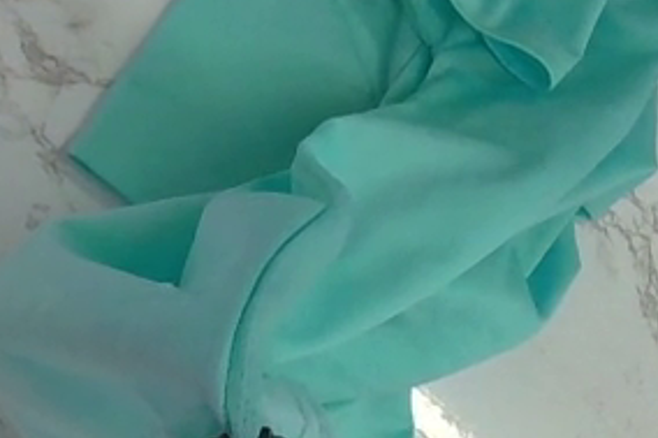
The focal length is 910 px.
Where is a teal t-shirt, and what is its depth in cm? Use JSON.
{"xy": [429, 198], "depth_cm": 33.4}
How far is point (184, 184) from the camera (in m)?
0.388
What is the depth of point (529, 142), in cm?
36.1
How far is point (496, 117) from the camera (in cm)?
37.6
